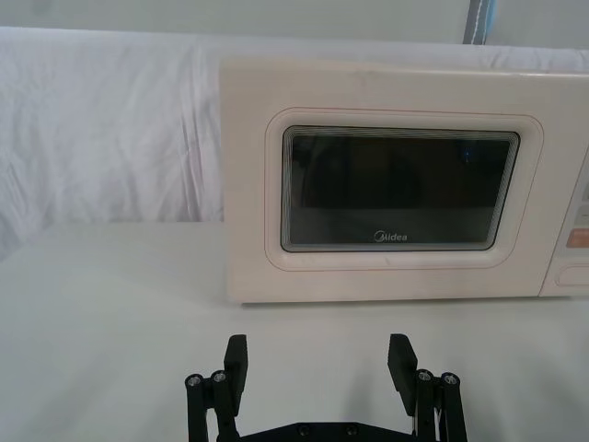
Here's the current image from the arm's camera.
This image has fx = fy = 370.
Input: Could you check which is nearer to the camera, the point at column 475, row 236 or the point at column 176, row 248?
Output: the point at column 475, row 236
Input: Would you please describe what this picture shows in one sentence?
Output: A pale Midea microwave with a dark window sits closed on a white surface in front of a white cloth, with two black gripper fingers in the foreground.
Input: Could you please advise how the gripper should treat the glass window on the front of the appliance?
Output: Gently, without knocking or scratching it.
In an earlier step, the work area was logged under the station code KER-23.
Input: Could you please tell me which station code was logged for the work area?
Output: KER-23
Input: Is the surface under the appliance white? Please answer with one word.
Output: Yes
